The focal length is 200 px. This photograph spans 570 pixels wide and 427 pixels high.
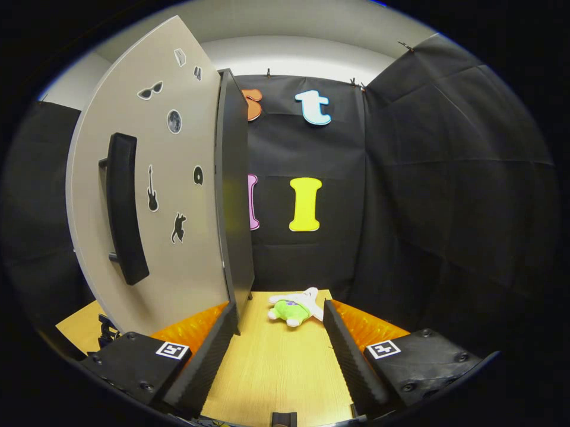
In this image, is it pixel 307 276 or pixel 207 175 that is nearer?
pixel 207 175

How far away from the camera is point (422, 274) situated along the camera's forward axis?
1.994 feet

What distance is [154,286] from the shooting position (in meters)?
0.180

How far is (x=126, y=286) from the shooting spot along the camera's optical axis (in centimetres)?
13.0

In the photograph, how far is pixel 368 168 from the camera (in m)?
1.021

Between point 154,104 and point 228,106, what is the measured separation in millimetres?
335

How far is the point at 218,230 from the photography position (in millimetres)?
447

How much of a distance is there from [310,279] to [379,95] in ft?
4.429

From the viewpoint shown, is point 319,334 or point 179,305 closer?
point 179,305

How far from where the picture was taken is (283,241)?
3.502ft

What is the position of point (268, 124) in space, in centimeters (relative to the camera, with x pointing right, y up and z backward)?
(-8.5, 55.1, -93.5)

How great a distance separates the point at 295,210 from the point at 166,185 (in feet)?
2.763

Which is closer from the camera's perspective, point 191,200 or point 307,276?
point 191,200

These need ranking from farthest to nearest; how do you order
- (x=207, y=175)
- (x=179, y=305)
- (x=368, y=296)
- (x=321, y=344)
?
(x=368, y=296), (x=321, y=344), (x=207, y=175), (x=179, y=305)

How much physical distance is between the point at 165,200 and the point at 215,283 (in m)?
0.271

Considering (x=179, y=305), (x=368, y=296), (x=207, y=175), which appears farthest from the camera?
(x=368, y=296)

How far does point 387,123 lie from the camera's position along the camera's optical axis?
2.609ft

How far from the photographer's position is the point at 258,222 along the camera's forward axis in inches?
40.39

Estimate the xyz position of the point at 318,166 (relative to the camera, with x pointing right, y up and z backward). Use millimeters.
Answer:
(187, 296, -1012)

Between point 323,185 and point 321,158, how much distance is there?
17.1 centimetres

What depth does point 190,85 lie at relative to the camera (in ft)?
0.809

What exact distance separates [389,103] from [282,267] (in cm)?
123.3

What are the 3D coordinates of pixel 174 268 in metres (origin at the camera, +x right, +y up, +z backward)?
(-0.164, -0.092, -0.237)
